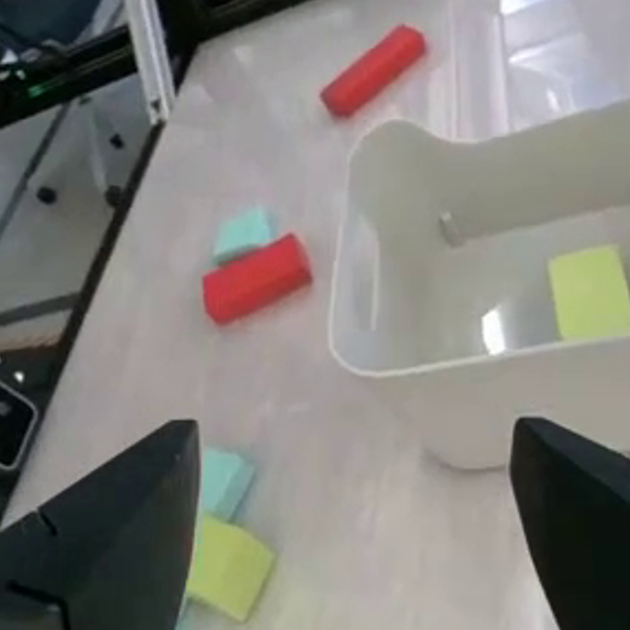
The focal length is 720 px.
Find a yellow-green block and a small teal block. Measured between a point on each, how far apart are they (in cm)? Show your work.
Yellow-green block: pixel (591, 295), depth: about 27.4 cm
Small teal block: pixel (248, 231), depth: about 42.5 cm
Difference in the image plane: about 15.0 cm
Depth difference = 42.5 - 27.4 = 15.1 cm
Distance = sqrt(difference in the image plane^2 + depth difference^2) = sqrt(15.0^2 + 15.1^2) = 21.3 cm
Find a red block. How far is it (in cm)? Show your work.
Position in the image: (381, 65)
Edge pixels: (328, 109), (420, 33)
Size in pixels = sqrt((420 - 328)^2 + (109 - 33)^2) = 119 px
Real size: about 7.9 cm
Distance from the camera = focal length * real size / size in pixels = 720 * 7.9 / 119 = 47.8 cm
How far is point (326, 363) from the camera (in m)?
0.355
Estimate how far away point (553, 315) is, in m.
0.308
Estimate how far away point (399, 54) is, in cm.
47.4
